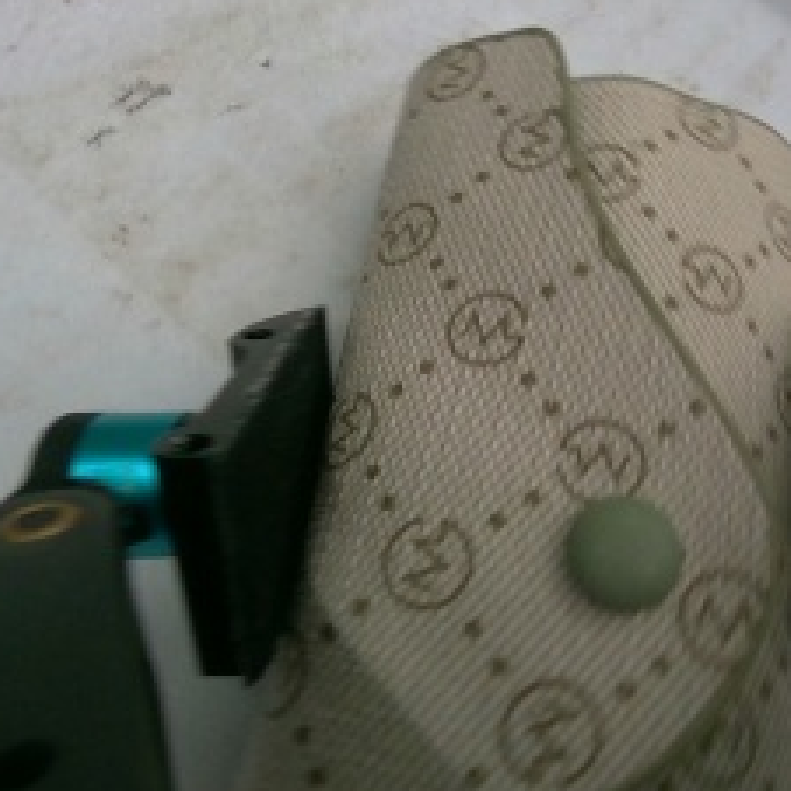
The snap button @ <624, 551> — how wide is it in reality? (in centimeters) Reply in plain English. Side to side, the width of the snap button @ <624, 551> is about 1.1 cm.
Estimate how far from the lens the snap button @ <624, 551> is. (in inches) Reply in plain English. The distance between the lens and the snap button @ <624, 551> is 2.8 in.
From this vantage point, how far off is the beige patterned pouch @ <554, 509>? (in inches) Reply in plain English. Relative to the camera, the beige patterned pouch @ <554, 509> sits at a depth of 2.9 in.
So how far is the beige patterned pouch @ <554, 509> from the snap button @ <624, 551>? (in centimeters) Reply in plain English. The Euclidean distance from the beige patterned pouch @ <554, 509> to the snap button @ <624, 551> measures 0.8 cm.
